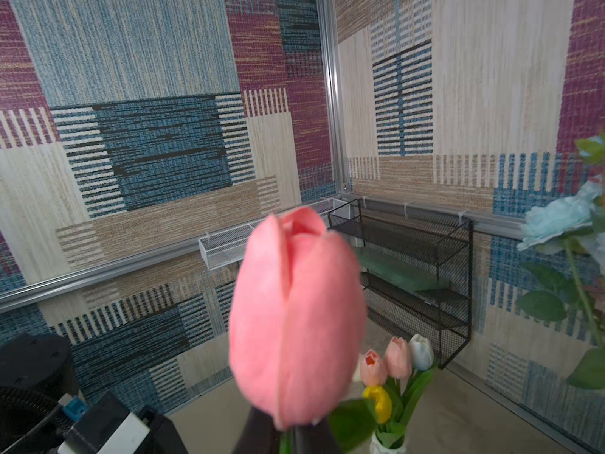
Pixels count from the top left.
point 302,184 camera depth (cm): 81.0
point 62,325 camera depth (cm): 54.2
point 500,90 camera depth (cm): 46.6
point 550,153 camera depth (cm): 44.2
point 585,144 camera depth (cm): 30.8
